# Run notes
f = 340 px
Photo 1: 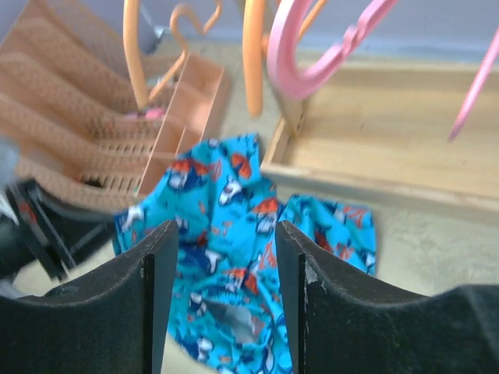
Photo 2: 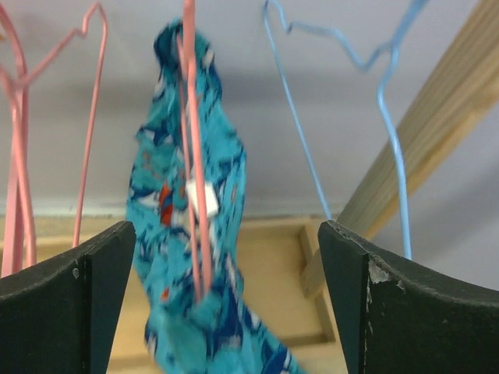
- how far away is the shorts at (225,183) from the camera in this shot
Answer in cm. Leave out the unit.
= 24.6
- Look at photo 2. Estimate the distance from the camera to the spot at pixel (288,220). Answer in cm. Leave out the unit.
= 64.0
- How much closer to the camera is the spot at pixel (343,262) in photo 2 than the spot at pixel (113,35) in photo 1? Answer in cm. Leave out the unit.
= 56.6
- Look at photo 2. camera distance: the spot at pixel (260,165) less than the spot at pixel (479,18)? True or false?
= false
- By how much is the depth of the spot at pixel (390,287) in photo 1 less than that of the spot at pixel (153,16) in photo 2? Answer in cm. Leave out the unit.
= 28.6
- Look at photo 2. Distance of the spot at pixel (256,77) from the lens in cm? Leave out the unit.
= 45.1
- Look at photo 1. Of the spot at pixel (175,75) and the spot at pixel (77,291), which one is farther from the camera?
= spot at pixel (175,75)
